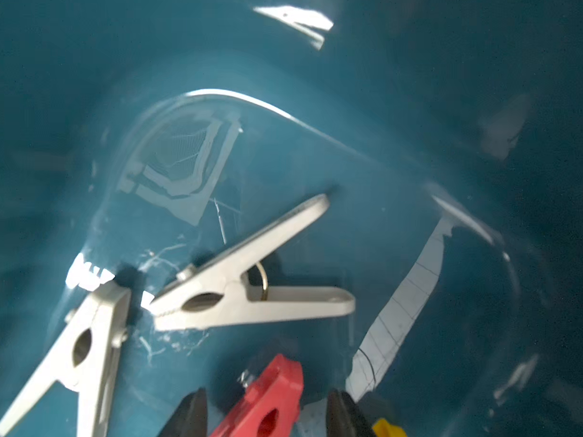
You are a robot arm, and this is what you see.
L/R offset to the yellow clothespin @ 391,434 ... 0.04 m right
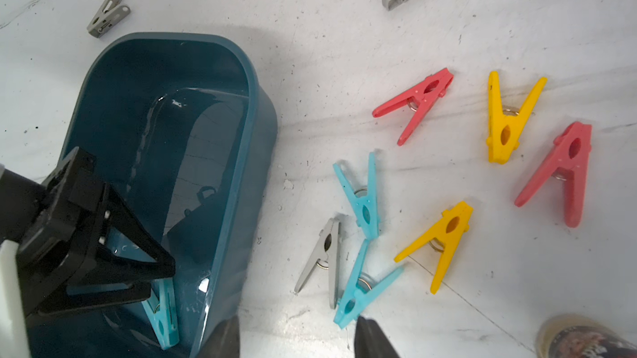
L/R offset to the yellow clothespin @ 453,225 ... 0.10 m right
